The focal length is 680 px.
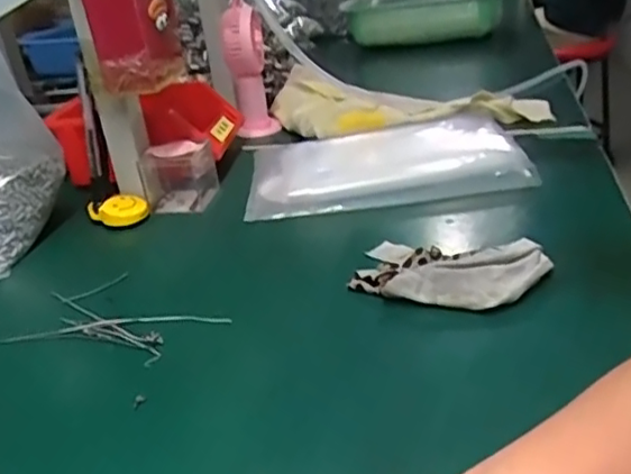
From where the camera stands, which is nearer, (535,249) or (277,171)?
(535,249)

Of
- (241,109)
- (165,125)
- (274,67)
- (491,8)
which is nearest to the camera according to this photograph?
(165,125)

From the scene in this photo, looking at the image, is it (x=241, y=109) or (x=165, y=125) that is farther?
(x=241, y=109)

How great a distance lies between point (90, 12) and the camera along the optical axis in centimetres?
57.5

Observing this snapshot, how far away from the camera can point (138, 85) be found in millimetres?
591

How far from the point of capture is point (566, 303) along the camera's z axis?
1.494ft

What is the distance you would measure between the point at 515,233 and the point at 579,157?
0.17 meters

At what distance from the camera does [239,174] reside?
28.24 inches

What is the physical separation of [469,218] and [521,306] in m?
0.15

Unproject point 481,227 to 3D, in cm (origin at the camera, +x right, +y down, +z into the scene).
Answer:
(13.9, -0.8, 56.6)

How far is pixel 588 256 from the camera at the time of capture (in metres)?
0.48

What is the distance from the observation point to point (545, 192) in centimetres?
57.8

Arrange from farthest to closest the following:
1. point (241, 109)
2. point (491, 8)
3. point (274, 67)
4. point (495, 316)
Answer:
1. point (491, 8)
2. point (274, 67)
3. point (241, 109)
4. point (495, 316)

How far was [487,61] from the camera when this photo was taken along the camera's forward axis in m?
1.25

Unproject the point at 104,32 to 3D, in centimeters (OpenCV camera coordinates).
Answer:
(-17.8, -17.4, 57.7)

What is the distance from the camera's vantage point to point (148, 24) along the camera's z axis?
1.897ft

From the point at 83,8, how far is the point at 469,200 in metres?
0.37

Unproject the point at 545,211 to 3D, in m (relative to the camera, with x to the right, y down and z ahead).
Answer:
(0.188, -0.021, 0.552)

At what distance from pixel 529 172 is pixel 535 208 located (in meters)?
0.06

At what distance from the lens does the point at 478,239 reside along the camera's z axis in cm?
56.7

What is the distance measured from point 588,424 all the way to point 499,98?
543mm

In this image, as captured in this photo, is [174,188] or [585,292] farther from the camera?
[174,188]

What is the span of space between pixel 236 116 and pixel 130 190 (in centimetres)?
18.5
